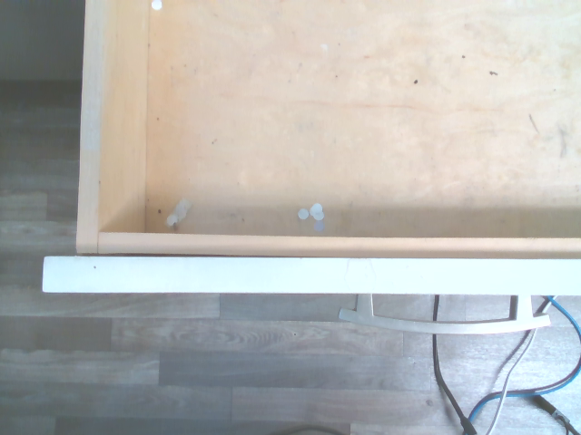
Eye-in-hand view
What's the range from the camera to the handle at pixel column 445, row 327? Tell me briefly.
That's 34 centimeters.
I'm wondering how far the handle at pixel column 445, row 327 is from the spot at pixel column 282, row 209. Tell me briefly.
Close to 14 centimeters.
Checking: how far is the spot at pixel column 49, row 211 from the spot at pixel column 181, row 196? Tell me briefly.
About 87 centimeters, straight-line.
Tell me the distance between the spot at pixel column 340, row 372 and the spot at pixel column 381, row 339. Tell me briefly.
Around 10 centimeters, point to point.
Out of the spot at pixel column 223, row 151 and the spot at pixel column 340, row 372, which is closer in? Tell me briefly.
It's the spot at pixel column 223, row 151.
